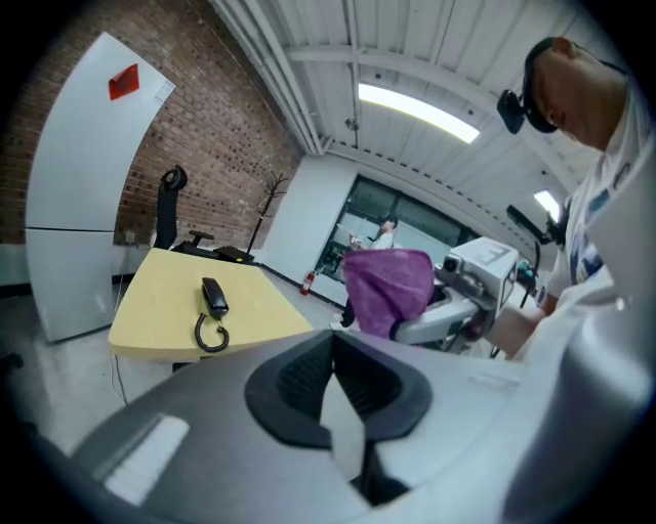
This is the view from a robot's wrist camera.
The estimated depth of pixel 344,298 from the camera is 120 in.
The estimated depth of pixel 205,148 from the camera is 43 in.
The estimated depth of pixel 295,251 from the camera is 117 in.
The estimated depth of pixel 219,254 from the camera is 58 in.
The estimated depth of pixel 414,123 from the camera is 56 in.
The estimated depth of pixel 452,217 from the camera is 108 in.
